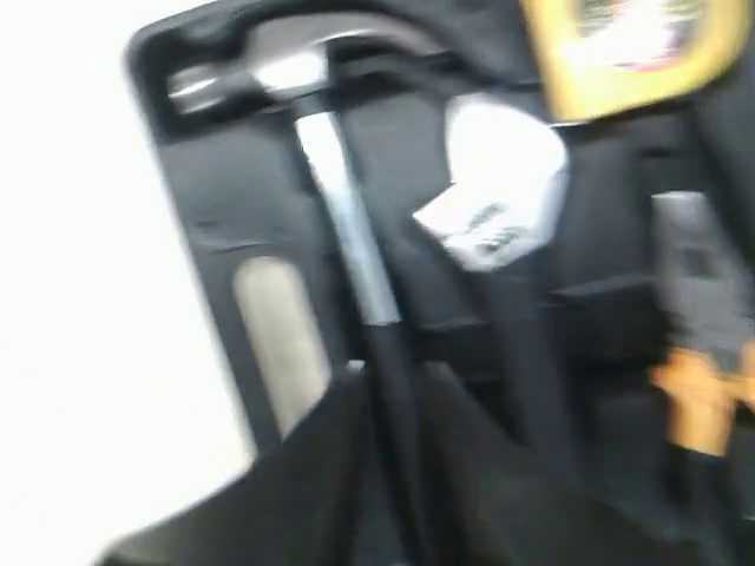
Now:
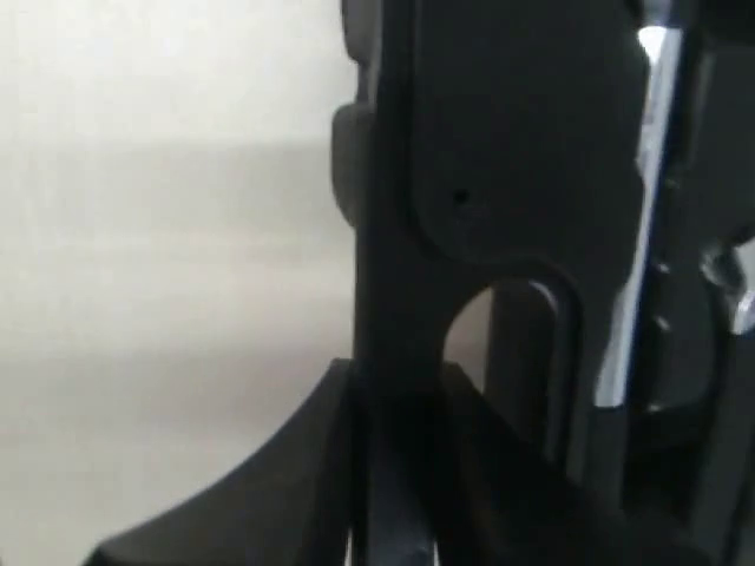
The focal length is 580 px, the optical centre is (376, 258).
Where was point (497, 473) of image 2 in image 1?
on the gripper
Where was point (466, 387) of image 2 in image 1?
on the gripper
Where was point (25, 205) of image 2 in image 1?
out of view
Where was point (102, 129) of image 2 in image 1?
out of view
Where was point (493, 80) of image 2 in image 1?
out of view
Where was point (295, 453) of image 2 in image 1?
on the gripper
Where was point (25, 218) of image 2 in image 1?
out of view
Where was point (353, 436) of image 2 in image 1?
on the gripper
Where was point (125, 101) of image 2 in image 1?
out of view
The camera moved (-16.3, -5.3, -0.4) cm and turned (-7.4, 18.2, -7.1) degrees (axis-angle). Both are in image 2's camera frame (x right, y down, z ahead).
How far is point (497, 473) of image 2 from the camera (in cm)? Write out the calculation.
In image 1: it moves with the camera, so can't triangulate
Depth ≈ 7.6 cm
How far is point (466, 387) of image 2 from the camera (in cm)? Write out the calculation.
In image 1: it moves with the camera, so can't triangulate
Depth ≈ 10.4 cm
